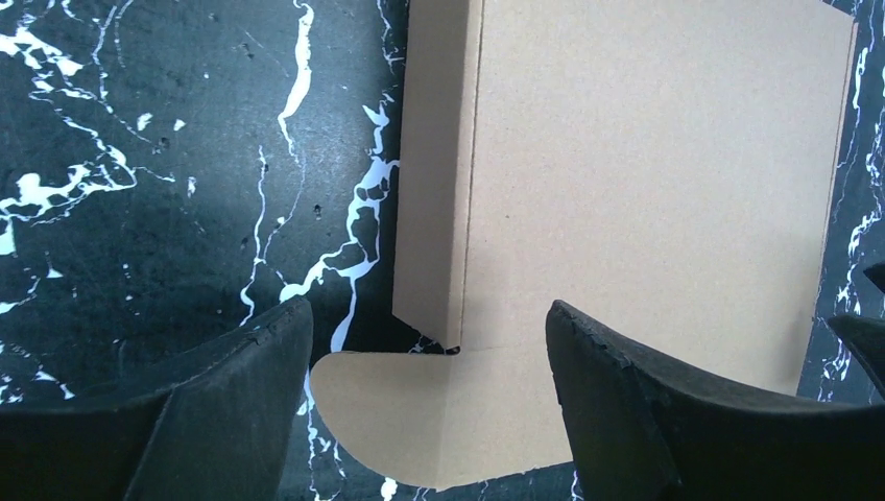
Checking alignment with the box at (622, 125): does the arm go left or right?
Answer:
Right for the box.
What is the forward (approach-axis) distance from the jaw tips to the box? [centimetres]
Answer:
The box: 8.3 centimetres.
